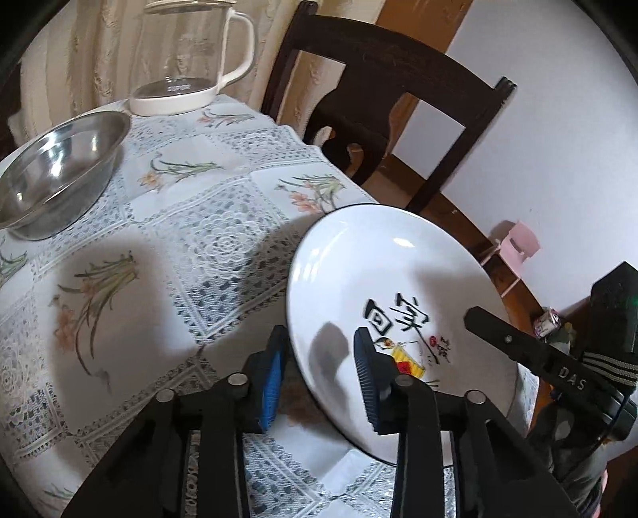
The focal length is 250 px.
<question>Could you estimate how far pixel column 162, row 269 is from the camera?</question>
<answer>approximately 13.1 cm</answer>
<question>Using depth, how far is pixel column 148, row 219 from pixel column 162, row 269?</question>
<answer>approximately 4.8 cm</answer>
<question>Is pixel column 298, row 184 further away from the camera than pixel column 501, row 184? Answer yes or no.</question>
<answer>no</answer>
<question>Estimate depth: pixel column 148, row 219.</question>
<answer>approximately 14.6 cm</answer>
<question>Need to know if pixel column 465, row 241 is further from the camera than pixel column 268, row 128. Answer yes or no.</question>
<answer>yes</answer>
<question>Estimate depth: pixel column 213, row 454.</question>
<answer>approximately 4.6 cm</answer>
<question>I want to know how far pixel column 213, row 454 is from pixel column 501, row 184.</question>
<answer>approximately 214.6 cm</answer>
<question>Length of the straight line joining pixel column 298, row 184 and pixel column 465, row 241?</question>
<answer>approximately 199.9 cm</answer>
